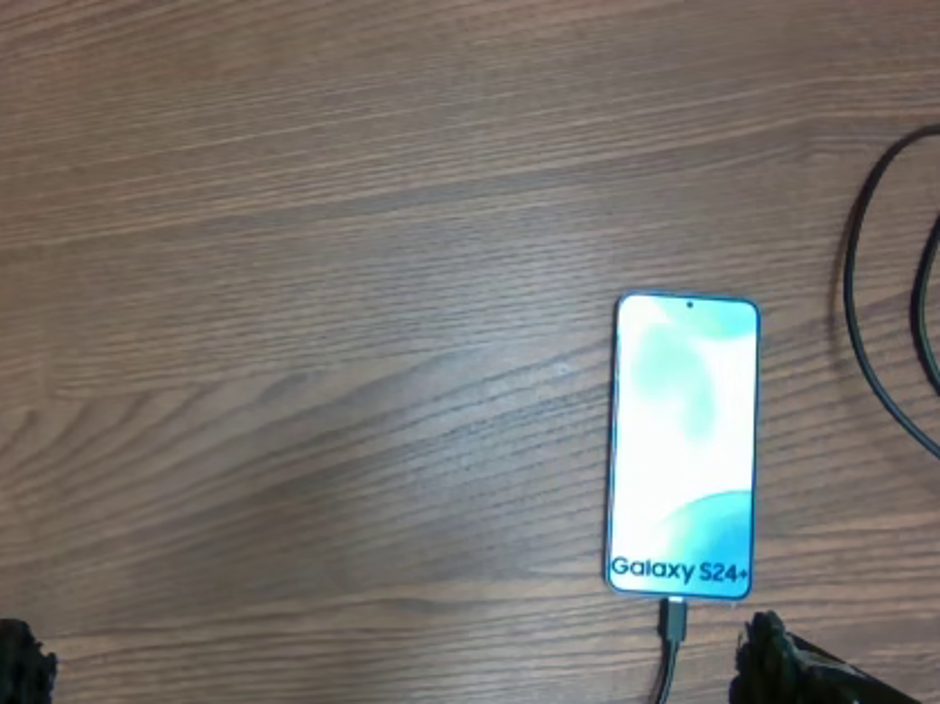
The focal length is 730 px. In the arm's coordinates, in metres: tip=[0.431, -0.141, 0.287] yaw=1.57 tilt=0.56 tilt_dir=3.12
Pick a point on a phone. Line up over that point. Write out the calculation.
Phone: at (689, 335)
Going straight down, the gripper lands at: (388, 528)
Gap right in the image ≈ 0.159 m
Gap up in the image ≈ 0.103 m
Image right, in the arm's axes = (cos(yaw), sin(yaw)) = (cos(1.57), sin(1.57)) = (0.001, 1.000)
Image up, in the arm's axes = (-sin(yaw), cos(yaw)) = (-1.000, 0.001)
Move = gap right × image right + gap up × image up = 0.159 × (0.001, 1.000) + 0.103 × (-1.000, 0.001) = (-0.103, 0.159) m
Goal = tip + move = (0.431, -0.141) + (-0.103, 0.159) = (0.328, 0.018) m
Length of the move = √((-0.103)² + 0.159²) = 0.189 m
Lined up before the move (within 0.02 m)? 0.189 ≥ 0.02, so no
